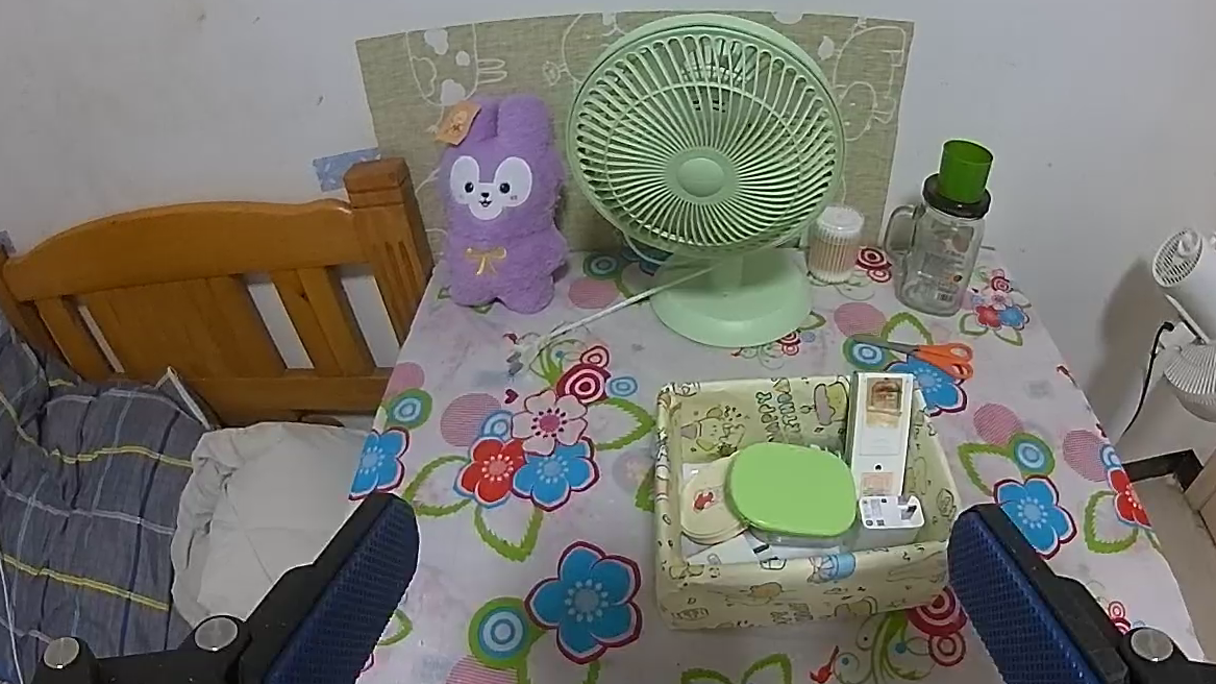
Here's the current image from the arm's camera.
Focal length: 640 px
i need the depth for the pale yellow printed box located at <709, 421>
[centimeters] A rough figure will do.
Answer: Approx. 48 cm
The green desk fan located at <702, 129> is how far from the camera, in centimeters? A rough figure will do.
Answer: Approx. 44 cm
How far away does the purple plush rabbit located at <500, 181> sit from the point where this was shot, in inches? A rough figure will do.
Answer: Approx. 24 in
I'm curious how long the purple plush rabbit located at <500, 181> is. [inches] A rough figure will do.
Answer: Approx. 9 in
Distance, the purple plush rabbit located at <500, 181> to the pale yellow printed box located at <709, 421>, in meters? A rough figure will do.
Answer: Approx. 0.32 m
